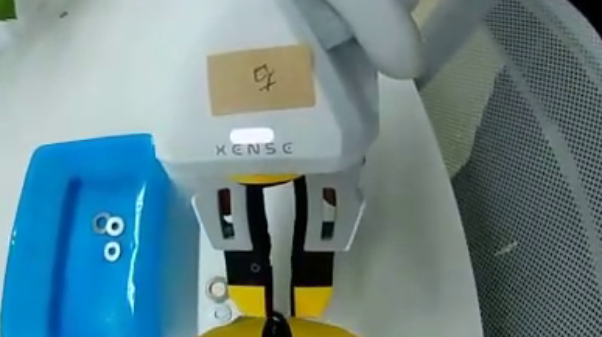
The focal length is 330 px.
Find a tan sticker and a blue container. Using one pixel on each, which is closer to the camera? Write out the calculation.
Tan sticker: at (262, 79), depth: about 7.3 cm
Blue container: at (83, 312), depth: about 20.9 cm
Compare the depths: 7.3 < 20.9
Closer to the camera: tan sticker
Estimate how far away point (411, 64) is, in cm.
7.2
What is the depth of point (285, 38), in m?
0.071
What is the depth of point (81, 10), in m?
0.422
